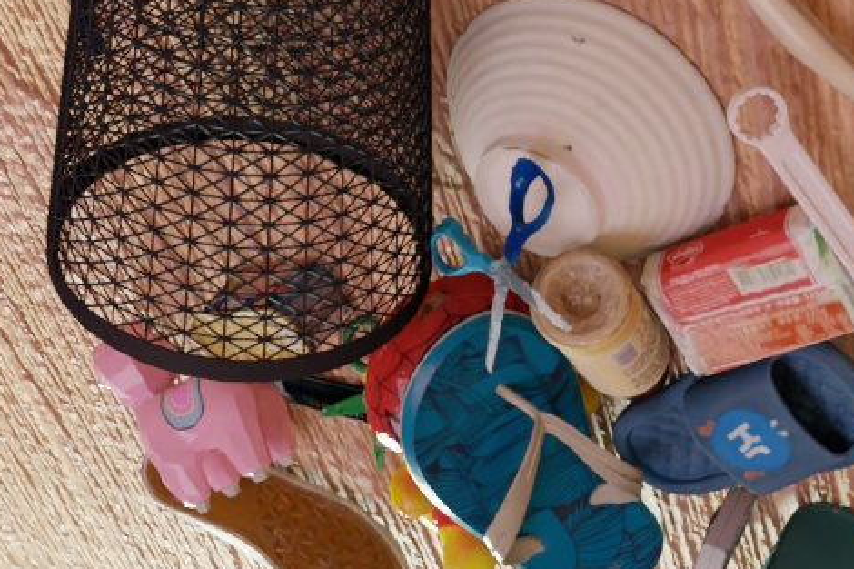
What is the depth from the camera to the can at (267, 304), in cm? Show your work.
Edges: (186, 328), (348, 297)
Physical size across the line of sight ≈ 11.2 cm
Apparent size = sqrt((348 - 186)^2 + (328 - 297)^2) = 165 px
Focal length ≈ 1670 px
Distance from the camera = focal length * physical size / apparent size = 1670 * 11.2 / 165 = 113.4 cm
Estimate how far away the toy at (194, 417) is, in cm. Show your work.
Edges: (105, 344), (204, 510)
Physical size across the line of sight ≈ 14.3 cm
Apparent size = sqrt((204 - 105)^2 + (510 - 344)^2) = 193 px
Distance from the camera = focal length * physical size / apparent size = 1670 * 14.3 / 193 = 123.7 cm
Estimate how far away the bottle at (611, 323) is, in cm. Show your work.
Edges: (555, 256), (640, 395)
Physical size across the line of sight ≈ 9.4 cm
Apparent size = sqrt((640 - 555)^2 + (395 - 256)^2) = 163 px
Distance from the camera = focal length * physical size / apparent size = 1670 * 9.4 / 163 = 96.3 cm
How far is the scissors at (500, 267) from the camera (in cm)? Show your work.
Edges: (526, 158), (488, 371)
Physical size across the line of sight ≈ 11.6 cm
Apparent size = sqrt((526 - 488)^2 + (371 - 158)^2) = 216 px
Distance from the camera = focal length * physical size / apparent size = 1670 * 11.6 / 216 = 89.7 cm
